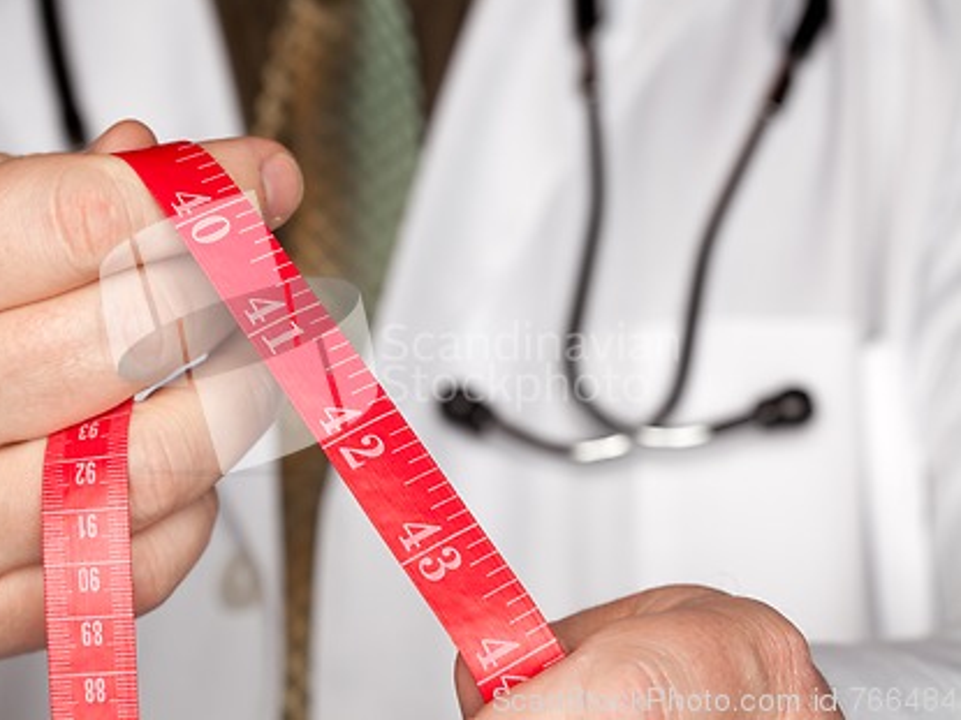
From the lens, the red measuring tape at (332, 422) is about forty-two centimetres away.
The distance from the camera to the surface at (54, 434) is forty-four centimetres.
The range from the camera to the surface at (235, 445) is forty-five centimetres.
